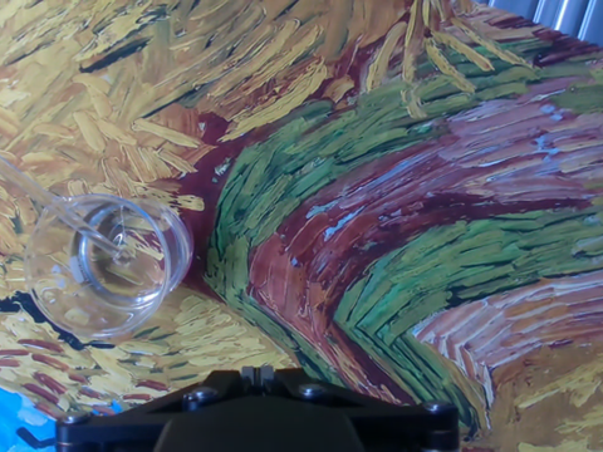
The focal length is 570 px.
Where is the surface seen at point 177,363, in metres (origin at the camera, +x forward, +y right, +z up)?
(0.479, -0.105, -0.117)

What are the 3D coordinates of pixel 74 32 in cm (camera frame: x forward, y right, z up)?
(46.0, -18.8, 16.1)

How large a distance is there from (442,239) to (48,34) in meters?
0.369

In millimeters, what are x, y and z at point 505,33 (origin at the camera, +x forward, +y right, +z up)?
(476, 166, 158)

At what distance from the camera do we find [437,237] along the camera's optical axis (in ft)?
1.581

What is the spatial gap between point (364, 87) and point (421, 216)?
117 mm

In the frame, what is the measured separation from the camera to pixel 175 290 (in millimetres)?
476

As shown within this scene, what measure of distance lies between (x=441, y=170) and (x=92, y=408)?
356 millimetres

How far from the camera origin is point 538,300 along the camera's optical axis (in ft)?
1.604

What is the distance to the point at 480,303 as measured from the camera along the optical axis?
1.598ft

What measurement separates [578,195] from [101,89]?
0.405 meters

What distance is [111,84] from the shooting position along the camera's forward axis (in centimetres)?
46.4

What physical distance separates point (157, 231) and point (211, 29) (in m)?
0.173

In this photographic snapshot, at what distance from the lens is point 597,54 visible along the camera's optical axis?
480mm

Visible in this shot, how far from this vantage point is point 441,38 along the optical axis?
18.65 inches

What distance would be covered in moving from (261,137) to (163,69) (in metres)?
0.099

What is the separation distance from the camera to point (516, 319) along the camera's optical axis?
1.604ft

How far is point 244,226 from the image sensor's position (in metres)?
0.475
